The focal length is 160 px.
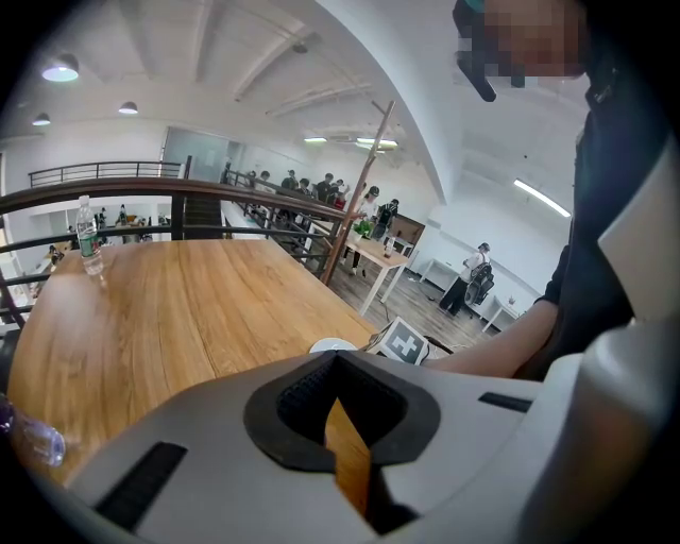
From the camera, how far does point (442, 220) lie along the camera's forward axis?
3.485m

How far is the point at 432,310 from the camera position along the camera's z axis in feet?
9.254

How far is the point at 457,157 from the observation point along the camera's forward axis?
7.709 ft

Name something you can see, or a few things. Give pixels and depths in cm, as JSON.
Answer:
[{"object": "plate", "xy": [332, 344], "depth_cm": 38.7}]

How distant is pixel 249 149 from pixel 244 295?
619.0 centimetres

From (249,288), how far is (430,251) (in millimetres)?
4308

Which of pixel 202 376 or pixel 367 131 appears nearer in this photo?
pixel 202 376

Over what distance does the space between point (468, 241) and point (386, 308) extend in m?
2.837

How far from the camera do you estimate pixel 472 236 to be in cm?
309.8

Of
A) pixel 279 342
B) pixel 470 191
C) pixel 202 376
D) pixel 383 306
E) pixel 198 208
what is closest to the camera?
pixel 202 376

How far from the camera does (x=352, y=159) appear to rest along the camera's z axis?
13.315 feet

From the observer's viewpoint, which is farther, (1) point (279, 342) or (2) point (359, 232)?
(2) point (359, 232)

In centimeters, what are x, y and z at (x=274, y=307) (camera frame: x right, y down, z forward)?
(-18.2, 10.2, 44.2)

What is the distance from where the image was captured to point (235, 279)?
0.469 m

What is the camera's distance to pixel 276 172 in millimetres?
4452

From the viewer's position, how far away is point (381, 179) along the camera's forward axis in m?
4.228

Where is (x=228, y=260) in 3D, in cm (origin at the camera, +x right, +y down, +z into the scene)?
(-41.1, -4.4, 54.0)

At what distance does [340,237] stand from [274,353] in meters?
0.677
